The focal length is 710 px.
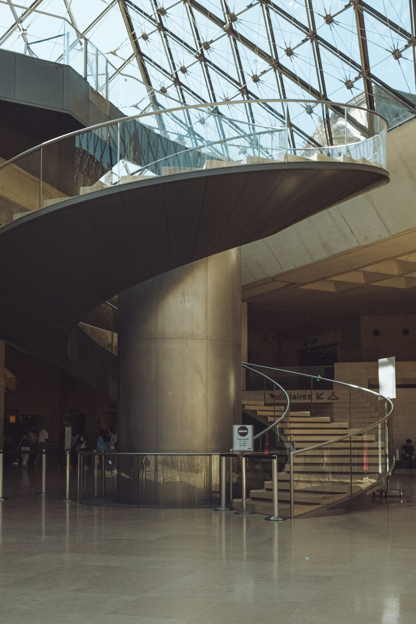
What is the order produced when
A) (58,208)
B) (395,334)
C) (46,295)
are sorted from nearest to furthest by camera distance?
(58,208) → (46,295) → (395,334)

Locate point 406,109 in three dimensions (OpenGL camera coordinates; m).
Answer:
(6.14, 6.27, -22.01)

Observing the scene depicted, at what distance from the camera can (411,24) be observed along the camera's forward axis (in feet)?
74.8

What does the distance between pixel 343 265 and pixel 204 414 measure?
12.7 metres

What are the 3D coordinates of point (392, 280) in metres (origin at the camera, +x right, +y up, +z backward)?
(7.52, 1.29, -29.08)

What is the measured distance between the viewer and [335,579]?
647 cm

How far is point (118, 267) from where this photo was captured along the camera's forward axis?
1200 cm

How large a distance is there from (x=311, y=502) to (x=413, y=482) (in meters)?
8.63

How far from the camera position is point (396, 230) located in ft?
65.4

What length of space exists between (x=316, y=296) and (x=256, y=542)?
23.3 m

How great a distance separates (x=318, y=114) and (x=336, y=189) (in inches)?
63.1

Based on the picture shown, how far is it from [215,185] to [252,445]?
4.30 m

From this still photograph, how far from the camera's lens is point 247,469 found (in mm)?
12535

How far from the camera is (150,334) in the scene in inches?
518

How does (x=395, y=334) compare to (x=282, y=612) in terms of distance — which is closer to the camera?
(x=282, y=612)

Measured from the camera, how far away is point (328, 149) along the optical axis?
11.7 meters

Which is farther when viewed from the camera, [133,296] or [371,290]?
[371,290]

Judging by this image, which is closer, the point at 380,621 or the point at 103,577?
the point at 380,621

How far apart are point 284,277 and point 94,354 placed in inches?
473

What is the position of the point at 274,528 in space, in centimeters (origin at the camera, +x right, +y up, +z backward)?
(93, -304, -999)

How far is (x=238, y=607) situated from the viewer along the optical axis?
5.40 m

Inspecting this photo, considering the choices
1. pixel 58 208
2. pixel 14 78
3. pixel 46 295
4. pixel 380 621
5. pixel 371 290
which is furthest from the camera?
pixel 371 290

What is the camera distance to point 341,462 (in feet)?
39.0
